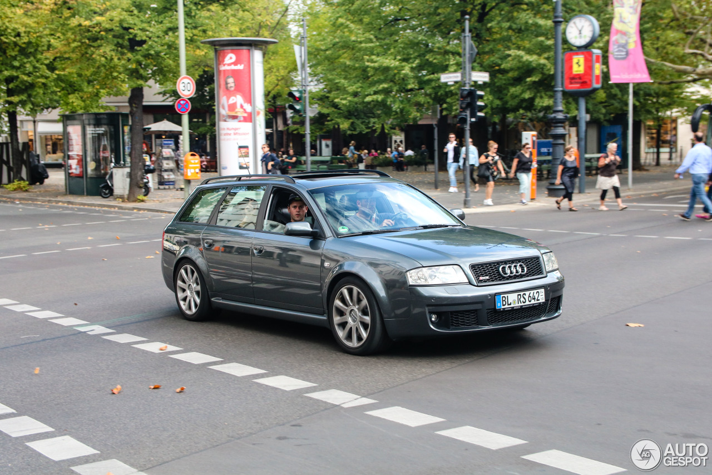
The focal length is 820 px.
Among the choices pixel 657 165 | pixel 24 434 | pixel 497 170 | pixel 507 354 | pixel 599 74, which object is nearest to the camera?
pixel 24 434

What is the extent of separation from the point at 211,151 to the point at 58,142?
526 inches

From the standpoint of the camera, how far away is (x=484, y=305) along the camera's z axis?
20.9 feet

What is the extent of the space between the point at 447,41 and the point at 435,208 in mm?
24688

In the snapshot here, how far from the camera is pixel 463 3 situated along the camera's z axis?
31359 millimetres

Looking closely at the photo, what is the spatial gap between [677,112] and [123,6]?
26.9 meters

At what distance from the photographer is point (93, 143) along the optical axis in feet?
101

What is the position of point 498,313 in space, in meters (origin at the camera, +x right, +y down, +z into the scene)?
(1.13, 0.61, 6.49)

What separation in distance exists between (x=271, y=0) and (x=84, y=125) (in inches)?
829

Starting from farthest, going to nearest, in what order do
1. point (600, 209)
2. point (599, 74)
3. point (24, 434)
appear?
point (599, 74), point (600, 209), point (24, 434)

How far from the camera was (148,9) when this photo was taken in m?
26.8

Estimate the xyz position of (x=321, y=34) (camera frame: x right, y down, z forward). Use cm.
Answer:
(-176, -1030, 4147)

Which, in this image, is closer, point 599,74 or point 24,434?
point 24,434

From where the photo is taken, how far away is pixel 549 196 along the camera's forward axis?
26.6m

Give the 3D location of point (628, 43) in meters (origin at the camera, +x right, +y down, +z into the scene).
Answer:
(8.55, -6.08, 25.61)

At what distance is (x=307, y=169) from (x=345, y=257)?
74.7 feet

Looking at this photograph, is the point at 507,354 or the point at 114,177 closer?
the point at 507,354

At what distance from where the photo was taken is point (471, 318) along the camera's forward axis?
641 cm

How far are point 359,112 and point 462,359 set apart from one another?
44.9 metres

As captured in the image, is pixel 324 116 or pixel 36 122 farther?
pixel 36 122

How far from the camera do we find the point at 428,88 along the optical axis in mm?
31594

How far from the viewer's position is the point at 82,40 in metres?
26.6

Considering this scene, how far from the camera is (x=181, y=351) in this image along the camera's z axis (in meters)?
7.23
